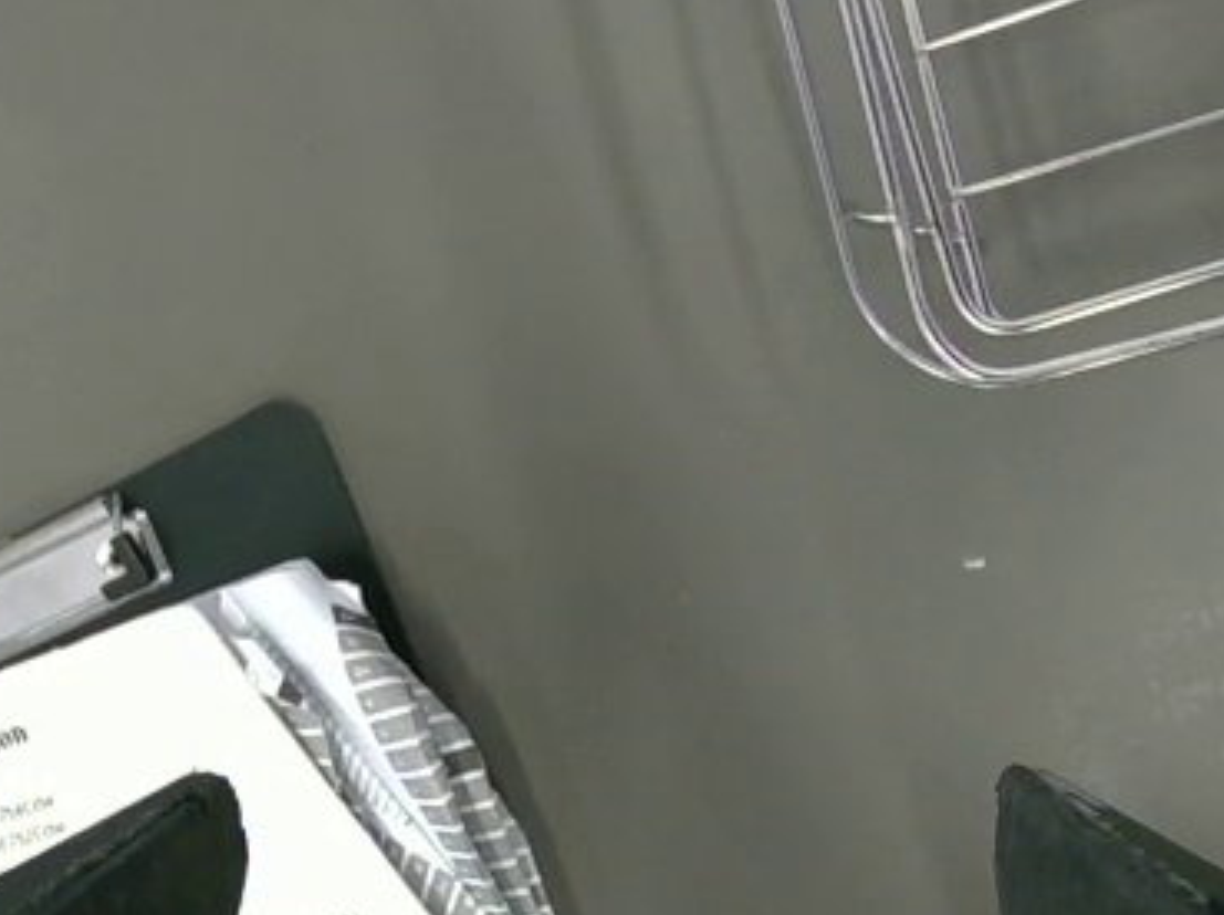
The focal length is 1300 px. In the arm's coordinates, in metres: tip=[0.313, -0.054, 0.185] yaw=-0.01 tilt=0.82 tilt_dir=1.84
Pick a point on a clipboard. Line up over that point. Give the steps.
Clipboard: pixel (250, 498)
Where the gripper would land: (821, 651)
Offset right in the picture ≈ -0.151 m
Offset up in the picture ≈ 0.038 m
Picture right, in the arm's axes = (cos(yaw), sin(yaw)) = (cos(-0.01), sin(-0.01)) = (1.000, -0.010)
Picture up, in the arm's axes = (-sin(yaw), cos(yaw)) = (0.010, 1.000)
Move = offset right · picture right + offset up · picture up = -0.151 · (1.000, -0.010) + 0.038 · (0.010, 1.000) = (-0.151, 0.040) m
Goal = tip + move = (0.313, -0.054) + (-0.151, 0.040) = (0.162, -0.014) m
Distance to move = √((-0.151)² + 0.040²) = 0.156 m
Lined up before moving (within 0.02 m)? 0.156 ≥ 0.02, so no
